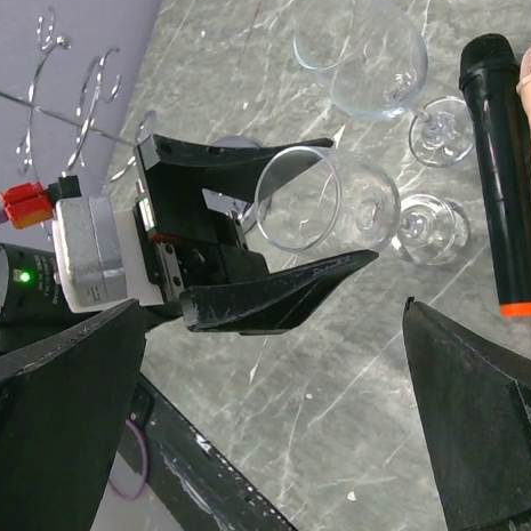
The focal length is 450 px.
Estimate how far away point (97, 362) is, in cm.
11.2
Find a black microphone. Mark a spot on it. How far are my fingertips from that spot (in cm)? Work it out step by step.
Where the fingertips would meet: pixel (273, 310), depth ≈ 14.9 cm
Black microphone: pixel (490, 67), depth ≈ 37.3 cm
Ahead = object depth - fingertip depth = 37.3 - 14.9 = 22.4 cm
Right of the fingertips ≈ 17.4 cm
Down from the fingertips ≈ -17.4 cm
Distance = sqrt(ahead^2 + right^2 + down^2) = sqrt(22.4^2 + 17.4^2 + (-17.4)^2) = 33.3 cm
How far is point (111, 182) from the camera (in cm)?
83.4
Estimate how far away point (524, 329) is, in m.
0.37
